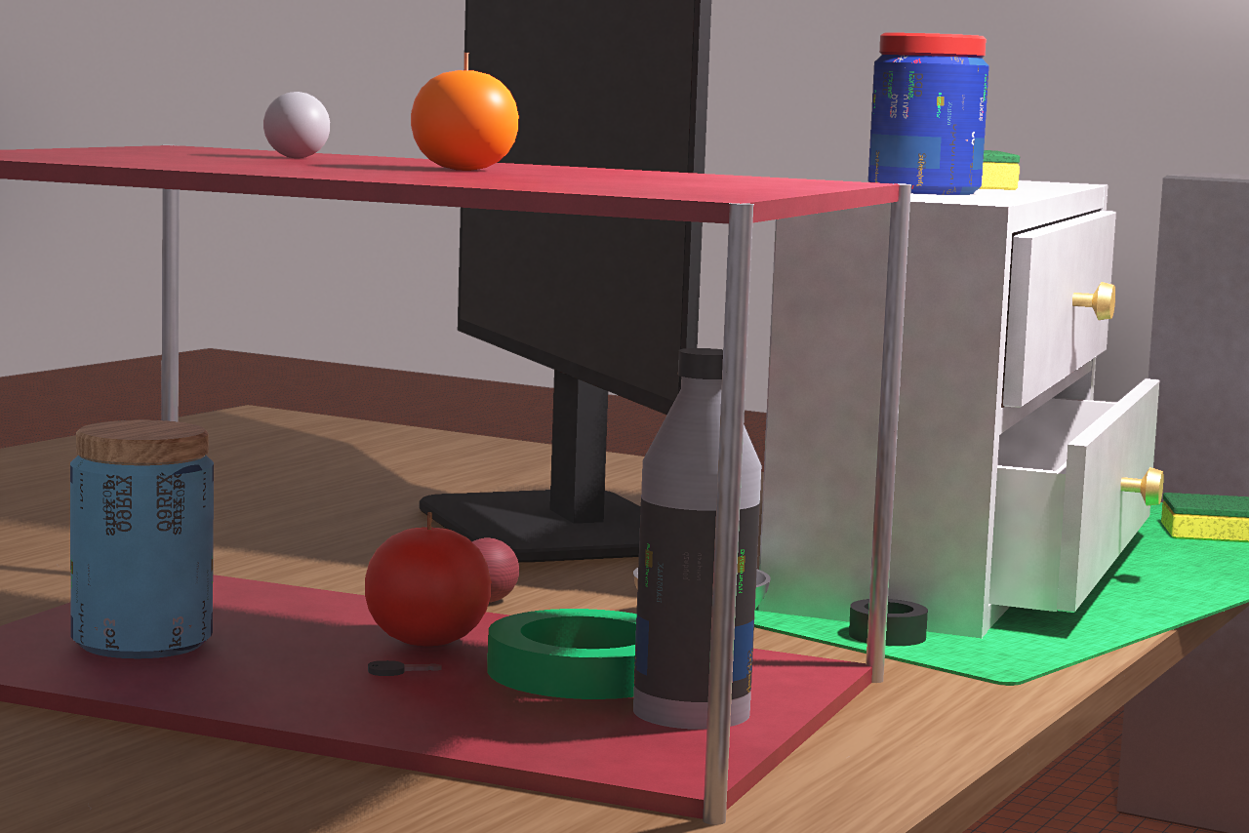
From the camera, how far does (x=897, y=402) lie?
1.298 m

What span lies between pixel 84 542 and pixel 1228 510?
0.937 meters

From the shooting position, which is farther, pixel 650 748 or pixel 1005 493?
pixel 1005 493

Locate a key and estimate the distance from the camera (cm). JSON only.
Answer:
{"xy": [397, 667], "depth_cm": 126.8}

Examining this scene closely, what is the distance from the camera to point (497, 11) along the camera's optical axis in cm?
182.2

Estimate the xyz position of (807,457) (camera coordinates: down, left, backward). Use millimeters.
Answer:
(27, -121, -1456)

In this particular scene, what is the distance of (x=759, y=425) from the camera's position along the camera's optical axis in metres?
6.525

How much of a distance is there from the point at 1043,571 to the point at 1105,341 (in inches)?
14.53

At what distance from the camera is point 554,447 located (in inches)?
68.71

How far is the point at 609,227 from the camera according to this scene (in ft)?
5.236

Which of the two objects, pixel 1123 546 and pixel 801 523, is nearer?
pixel 801 523

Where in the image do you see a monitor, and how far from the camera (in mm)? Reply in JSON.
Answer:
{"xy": [583, 267], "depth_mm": 1648}

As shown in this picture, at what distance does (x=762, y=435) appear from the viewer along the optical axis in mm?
6347

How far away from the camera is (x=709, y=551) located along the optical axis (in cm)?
116.6

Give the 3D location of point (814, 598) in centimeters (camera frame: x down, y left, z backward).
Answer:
(12.1, -12.6, -146.7)

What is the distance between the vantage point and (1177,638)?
149.0 centimetres

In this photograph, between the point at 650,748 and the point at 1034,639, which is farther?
the point at 1034,639

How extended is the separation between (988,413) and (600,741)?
15.52 inches

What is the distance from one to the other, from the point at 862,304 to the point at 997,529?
17.3 cm
